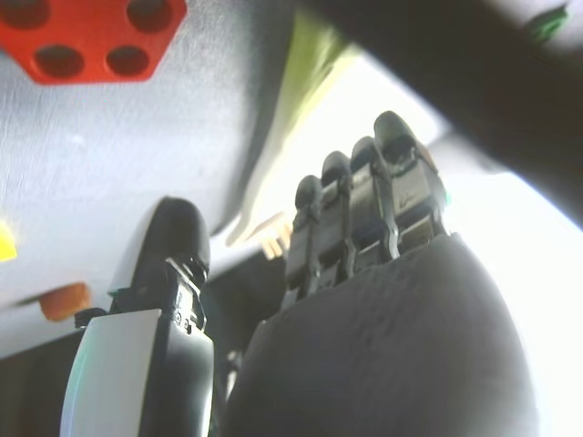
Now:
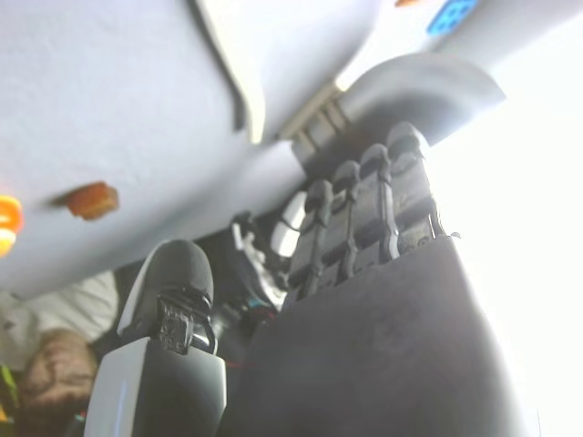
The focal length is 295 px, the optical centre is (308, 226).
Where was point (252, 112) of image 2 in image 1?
[244, 231]
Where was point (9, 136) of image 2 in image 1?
[39, 259]
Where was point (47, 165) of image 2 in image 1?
[48, 275]
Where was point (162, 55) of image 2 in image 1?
[203, 204]
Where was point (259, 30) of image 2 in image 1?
[273, 188]
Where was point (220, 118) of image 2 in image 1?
[212, 231]
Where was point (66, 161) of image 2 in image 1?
[67, 271]
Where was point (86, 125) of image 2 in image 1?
[109, 246]
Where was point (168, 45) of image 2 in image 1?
[211, 200]
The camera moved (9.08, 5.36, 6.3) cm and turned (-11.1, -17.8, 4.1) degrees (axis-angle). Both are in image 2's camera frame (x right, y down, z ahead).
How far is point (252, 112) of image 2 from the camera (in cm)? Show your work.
Same point in image 1: (244, 231)
Lens distortion: small
With the camera's turn undone = (244, 231) rotated by (11.1, 17.8, -4.1) degrees = (335, 175)
Parallax in x = 335 - 252 = 83 px
Pixels from centre = 335 - 308 = 27 px
Depth = (focal length * move right - pixels from centre * move ahead) / parallax = (295 * 9.08 - 27 * 6.3) / 83 = (2678.6 - 170.1) / 83 = 2508.5 / 83 = 30.2 cm
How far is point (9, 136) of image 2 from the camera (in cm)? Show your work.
Same point in image 1: (39, 259)
Lens distortion: too large to triangulate
Estimated depth: about 20.6 cm
